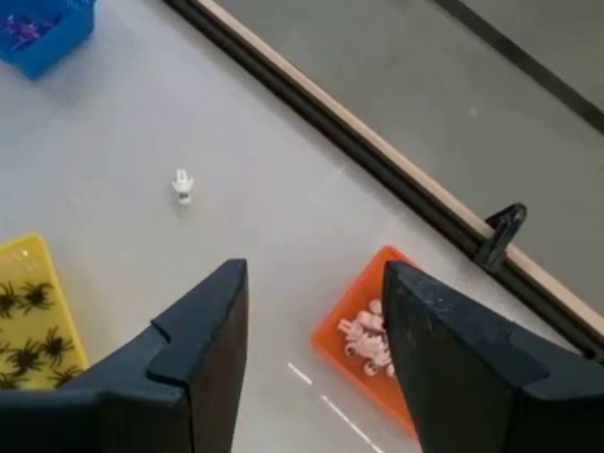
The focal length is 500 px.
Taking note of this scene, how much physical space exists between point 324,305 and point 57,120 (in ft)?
1.068

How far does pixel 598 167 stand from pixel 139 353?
179.2 cm

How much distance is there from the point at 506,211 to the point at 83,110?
1.473 ft

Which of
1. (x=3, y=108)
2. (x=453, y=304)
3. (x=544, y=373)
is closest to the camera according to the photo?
(x=544, y=373)

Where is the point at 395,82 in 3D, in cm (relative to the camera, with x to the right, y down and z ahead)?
(28.9, -45.0, 156.0)

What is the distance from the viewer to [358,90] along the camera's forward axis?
5.021ft

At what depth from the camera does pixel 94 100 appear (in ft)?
1.663

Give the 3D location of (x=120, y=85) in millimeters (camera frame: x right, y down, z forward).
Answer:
(-192, -149, 516)

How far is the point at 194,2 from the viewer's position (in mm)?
551

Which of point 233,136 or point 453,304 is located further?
point 233,136

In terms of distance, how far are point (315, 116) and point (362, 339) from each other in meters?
0.232

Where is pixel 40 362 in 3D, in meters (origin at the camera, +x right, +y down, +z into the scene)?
(-0.225, 0.118, 0.426)

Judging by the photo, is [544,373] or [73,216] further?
[73,216]

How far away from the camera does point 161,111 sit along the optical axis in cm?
51.3

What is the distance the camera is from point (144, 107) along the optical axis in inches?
20.16

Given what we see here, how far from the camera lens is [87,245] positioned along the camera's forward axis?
18.25 inches

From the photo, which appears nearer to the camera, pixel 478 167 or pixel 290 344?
pixel 290 344

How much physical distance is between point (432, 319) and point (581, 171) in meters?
1.710

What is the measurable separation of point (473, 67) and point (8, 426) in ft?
5.812

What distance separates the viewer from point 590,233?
1.506m

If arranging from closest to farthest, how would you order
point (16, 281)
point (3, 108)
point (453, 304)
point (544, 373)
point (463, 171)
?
point (544, 373) < point (453, 304) < point (16, 281) < point (3, 108) < point (463, 171)

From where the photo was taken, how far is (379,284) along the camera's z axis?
0.483 m

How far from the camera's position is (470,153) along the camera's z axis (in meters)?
1.524
